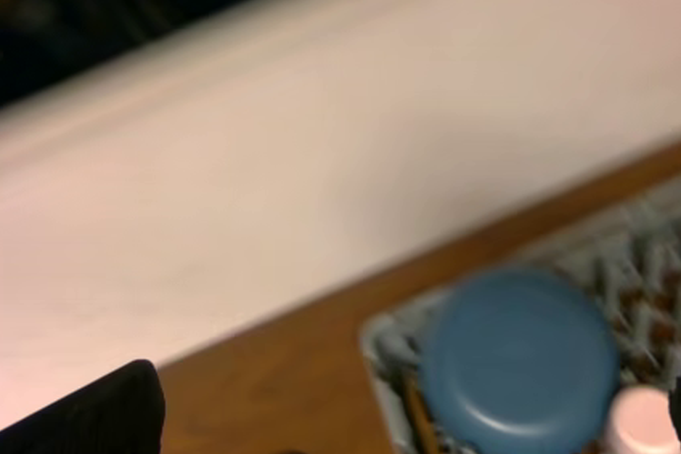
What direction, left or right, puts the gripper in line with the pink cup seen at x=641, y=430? right
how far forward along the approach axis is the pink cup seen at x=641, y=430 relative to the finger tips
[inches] approx. 9.6 inches
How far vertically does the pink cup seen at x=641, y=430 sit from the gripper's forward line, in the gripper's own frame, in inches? down: 10.6 inches
